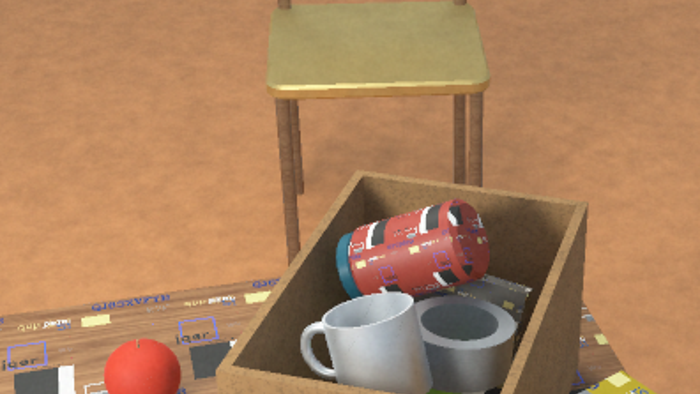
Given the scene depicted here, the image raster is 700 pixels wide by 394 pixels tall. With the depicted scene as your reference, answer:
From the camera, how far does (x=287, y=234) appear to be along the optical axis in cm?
287.8

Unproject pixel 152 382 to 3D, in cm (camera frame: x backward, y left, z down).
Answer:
(-148.9, 20.9, 19.8)

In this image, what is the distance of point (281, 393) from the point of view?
3.974 ft

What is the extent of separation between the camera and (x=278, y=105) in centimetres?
272.9

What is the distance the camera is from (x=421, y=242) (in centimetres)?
135.5

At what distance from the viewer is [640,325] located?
108.24 inches

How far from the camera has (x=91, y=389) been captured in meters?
1.570

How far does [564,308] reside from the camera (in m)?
1.397

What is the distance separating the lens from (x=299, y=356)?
4.590 ft

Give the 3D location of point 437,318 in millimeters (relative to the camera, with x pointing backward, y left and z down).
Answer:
(-1363, -86, 121)

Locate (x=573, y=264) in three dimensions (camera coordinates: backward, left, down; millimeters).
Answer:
(-1413, -231, 69)

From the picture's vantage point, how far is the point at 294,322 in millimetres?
1371
